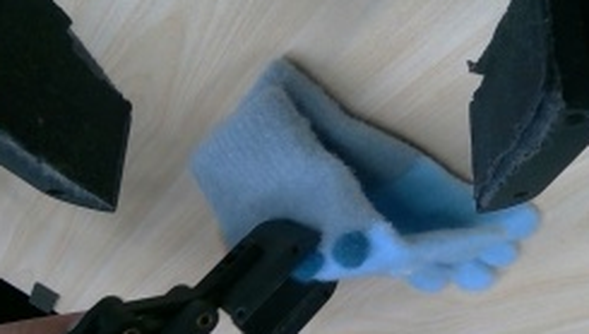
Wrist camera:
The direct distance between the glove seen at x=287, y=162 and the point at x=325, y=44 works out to 4.5 cm.
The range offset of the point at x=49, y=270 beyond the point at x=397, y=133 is 21.3 cm.
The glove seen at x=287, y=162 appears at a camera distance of 17.6 cm.
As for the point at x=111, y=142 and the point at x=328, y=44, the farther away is the point at x=328, y=44.
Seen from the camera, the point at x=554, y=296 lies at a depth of 22.4 cm.
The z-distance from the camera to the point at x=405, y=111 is 19.3 cm.
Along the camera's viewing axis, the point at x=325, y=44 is 18.8 cm out.
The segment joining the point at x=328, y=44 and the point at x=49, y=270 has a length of 32.5 cm.
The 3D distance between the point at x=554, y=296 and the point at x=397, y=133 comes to 11.0 cm.
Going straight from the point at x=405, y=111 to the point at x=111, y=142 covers 12.0 cm.
